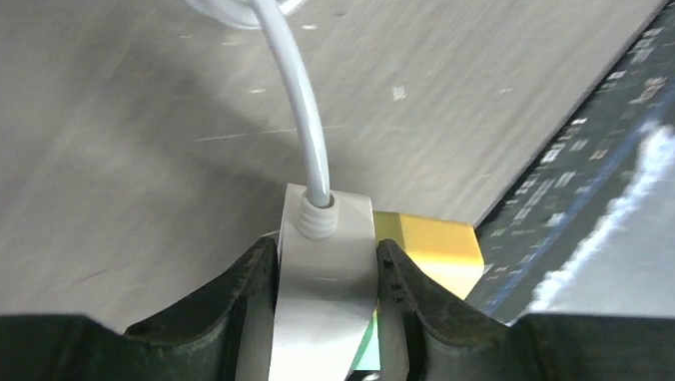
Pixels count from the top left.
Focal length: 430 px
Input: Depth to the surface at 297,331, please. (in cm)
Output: 13.6 cm.
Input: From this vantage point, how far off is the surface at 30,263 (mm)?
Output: I'd say 172 mm.
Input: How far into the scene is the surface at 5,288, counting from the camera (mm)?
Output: Estimated at 172 mm.
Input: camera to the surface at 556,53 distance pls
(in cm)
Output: Maybe 24.9 cm.
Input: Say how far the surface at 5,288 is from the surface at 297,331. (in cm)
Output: It comes to 12.9 cm.
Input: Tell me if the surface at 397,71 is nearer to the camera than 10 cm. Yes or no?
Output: no
